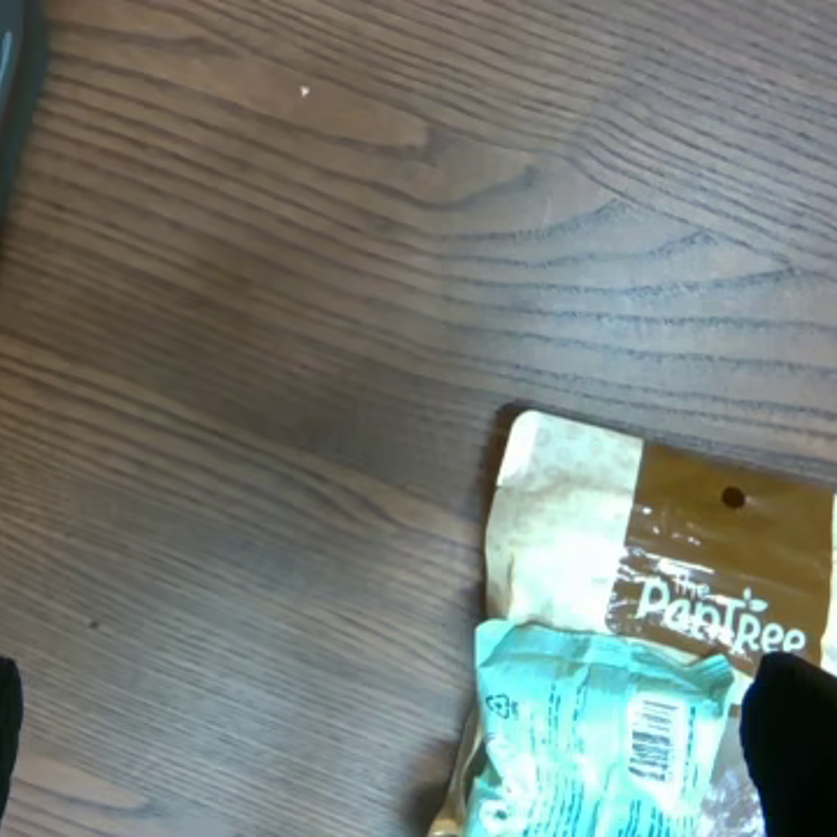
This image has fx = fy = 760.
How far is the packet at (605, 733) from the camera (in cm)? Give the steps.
Physical span ≈ 7.1 cm
Edge pixels: (487, 728), (717, 739)
Span in the image = √((717 - 487)² + (739 - 728)²) = 230 px
Depth = focal length × physical span / span in the image = 760 × 7.1 / 230 = 23.5 cm
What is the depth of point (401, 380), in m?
0.271
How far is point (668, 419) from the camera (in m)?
0.267
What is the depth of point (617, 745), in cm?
23.4
